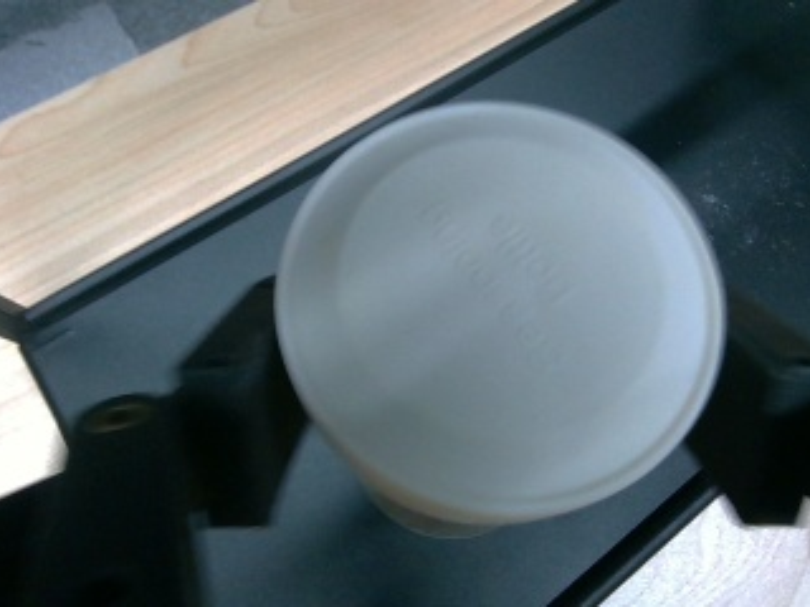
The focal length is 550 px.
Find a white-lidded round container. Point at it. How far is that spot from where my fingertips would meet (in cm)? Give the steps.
Where the fingertips would meet: at (487, 340), depth ≈ 11.4 cm
White-lidded round container: at (502, 294), depth ≈ 8.2 cm
Forward = object depth − fingertip depth = 8.2 − 11.4 = -3.2 cm
Right of the fingertips ≈ 0.0 cm
Down from the fingertips ≈ -0.9 cm
Total distance = √(forward² + right² + down²) = √((-3.2)² + 0.0² + (-0.9)²) = 3.3 cm
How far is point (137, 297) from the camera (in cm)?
24.1
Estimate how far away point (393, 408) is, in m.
0.076
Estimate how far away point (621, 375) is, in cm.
7.8
